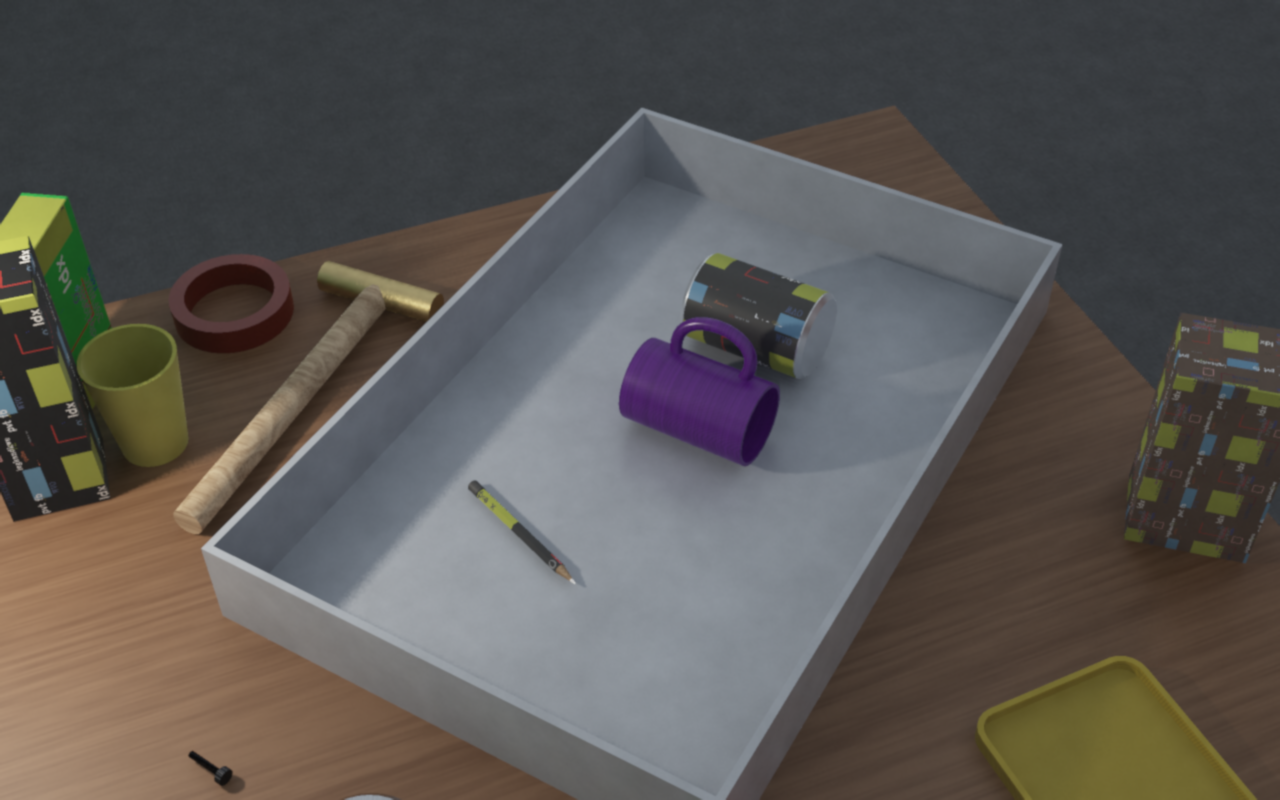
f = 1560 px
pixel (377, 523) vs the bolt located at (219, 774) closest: bolt located at (219, 774)
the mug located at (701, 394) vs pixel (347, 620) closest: pixel (347, 620)
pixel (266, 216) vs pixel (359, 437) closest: pixel (359, 437)
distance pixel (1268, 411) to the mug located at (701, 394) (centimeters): 39.7
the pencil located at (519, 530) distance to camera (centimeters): 115.6
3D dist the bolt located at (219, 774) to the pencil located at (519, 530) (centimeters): 27.5
